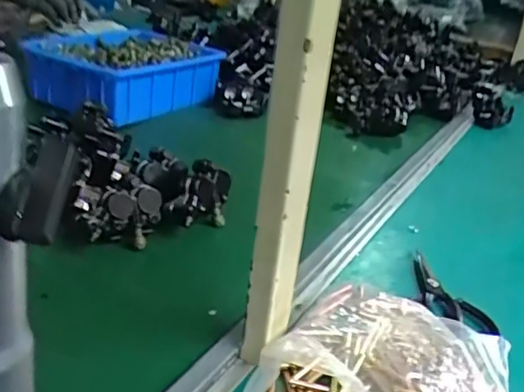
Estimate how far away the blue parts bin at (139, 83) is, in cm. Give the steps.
Edges: (26, 84), (219, 70)
True size ≈ 32.2 cm
Apparent size = √((219 − 26)² + (84 − 70)²) = 194 px
Focal length ≈ 610 px
Distance from the camera = focal length × true size / apparent size = 610 × 32.2 / 194 = 101.2 cm
